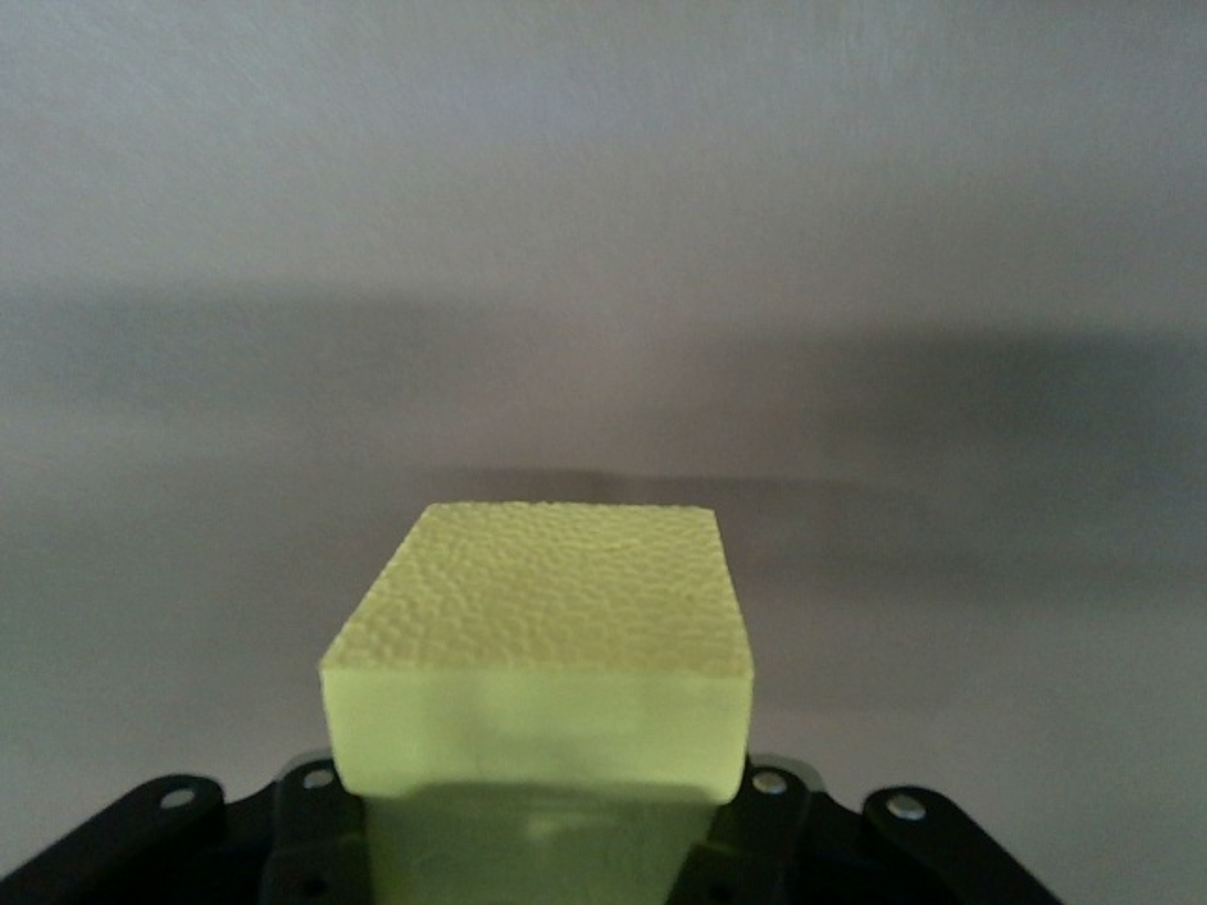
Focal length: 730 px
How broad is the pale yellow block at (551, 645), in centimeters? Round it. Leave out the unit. 6
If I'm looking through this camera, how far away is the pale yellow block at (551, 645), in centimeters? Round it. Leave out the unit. 10
